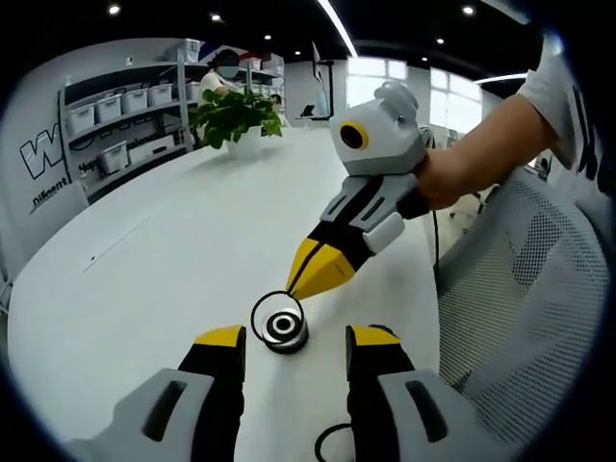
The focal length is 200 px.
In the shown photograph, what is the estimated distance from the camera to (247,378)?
5.49 inches

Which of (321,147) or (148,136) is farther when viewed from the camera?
(148,136)

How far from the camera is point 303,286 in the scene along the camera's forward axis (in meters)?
0.145

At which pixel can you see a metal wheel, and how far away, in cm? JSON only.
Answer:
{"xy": [286, 330], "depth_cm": 16.1}

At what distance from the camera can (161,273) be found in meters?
0.238

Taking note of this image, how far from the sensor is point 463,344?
5.74 inches

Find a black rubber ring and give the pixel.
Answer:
[253, 312]

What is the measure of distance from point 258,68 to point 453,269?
4077 mm

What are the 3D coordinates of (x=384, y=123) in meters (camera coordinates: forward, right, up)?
(0.130, 0.061, 0.085)

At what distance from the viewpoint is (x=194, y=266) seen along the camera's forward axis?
256 mm

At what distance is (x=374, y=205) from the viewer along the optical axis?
0.499 feet

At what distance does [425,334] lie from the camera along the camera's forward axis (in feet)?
0.544

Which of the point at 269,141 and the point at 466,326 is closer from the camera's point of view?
the point at 466,326

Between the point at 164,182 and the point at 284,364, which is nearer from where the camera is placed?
the point at 284,364

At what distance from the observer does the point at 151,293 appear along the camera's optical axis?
0.683ft

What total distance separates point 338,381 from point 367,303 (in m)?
0.093

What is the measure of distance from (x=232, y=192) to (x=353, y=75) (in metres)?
5.453

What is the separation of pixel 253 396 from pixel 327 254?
0.135 meters

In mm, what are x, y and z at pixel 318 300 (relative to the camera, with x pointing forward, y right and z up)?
(212, 15, -72)
